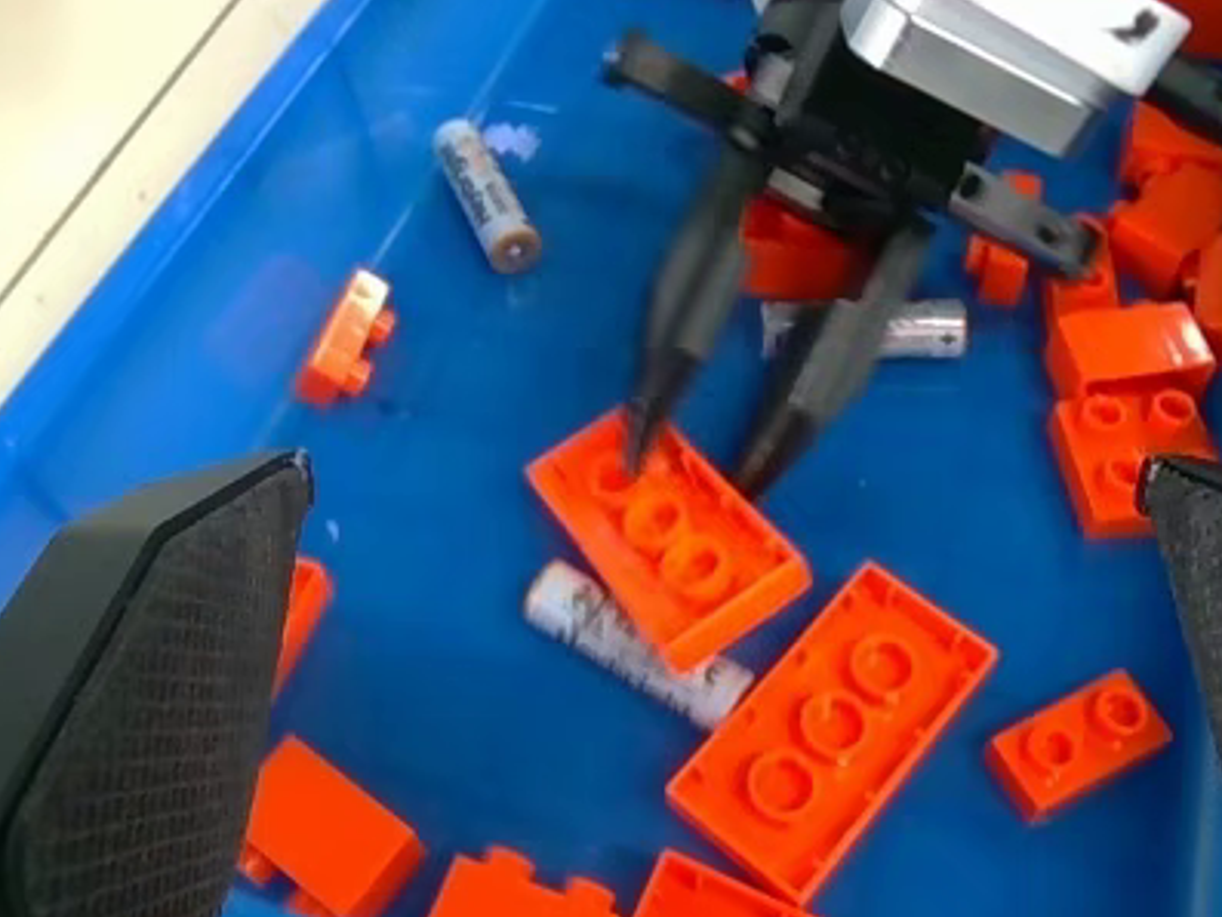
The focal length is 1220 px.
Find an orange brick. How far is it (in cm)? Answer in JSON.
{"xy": [669, 530], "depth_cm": 24.3}
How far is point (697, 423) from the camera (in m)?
0.272
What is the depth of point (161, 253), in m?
0.234
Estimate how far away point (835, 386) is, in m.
0.250
